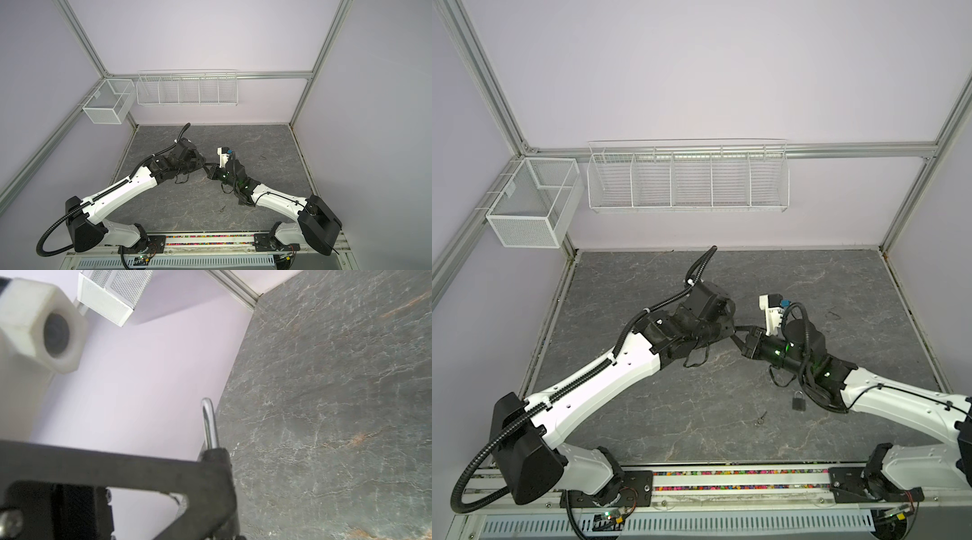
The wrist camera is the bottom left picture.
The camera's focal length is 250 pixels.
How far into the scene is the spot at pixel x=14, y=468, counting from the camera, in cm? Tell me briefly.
In camera coordinates, the spot at pixel x=14, y=468 has a depth of 7.3 centimeters.
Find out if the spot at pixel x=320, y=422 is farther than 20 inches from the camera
no
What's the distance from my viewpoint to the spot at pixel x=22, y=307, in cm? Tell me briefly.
From the lens, the spot at pixel x=22, y=307 is about 10.8 centimeters away.
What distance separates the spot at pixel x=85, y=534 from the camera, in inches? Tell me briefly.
Along the camera's viewing axis, the spot at pixel x=85, y=534 is 4.4 inches out.
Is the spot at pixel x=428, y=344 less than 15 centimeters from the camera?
no
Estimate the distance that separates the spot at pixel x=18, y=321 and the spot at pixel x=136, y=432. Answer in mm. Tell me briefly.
Between the spot at pixel x=18, y=321 and the spot at pixel x=136, y=432, the distance is 571 millimeters.
